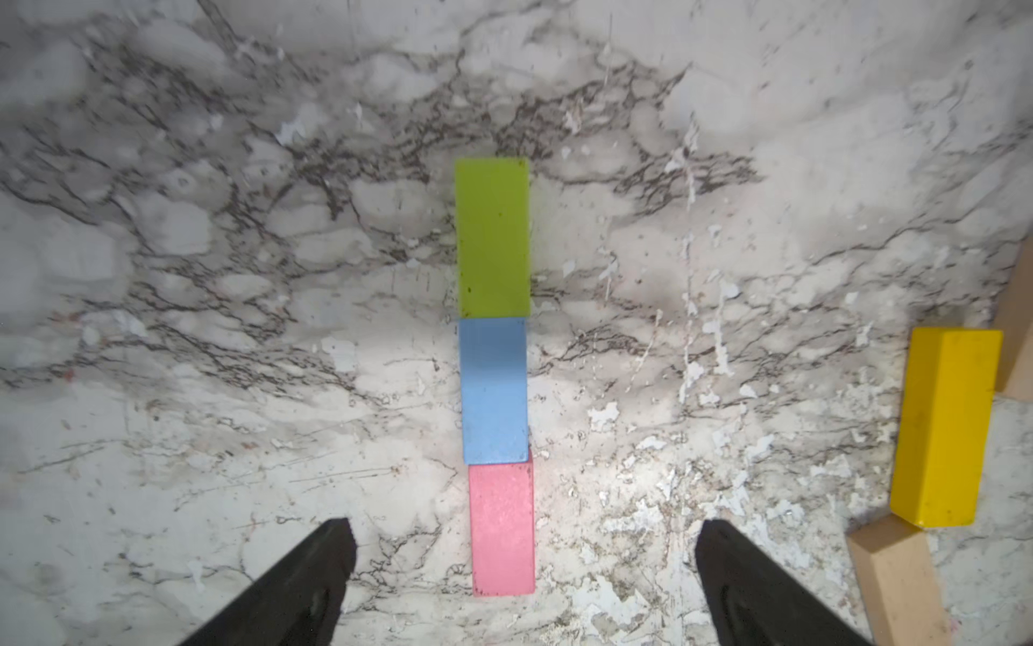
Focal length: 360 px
How wide is the pink block at (501, 564), so I know how far to open the claw? Round it.
1 in.
Where along the depth axis is the pink block at (501, 564), counting from the camera? Round it.
6 in.
Length of the pink block at (501, 564) (longest side)? Round it.
2 in.
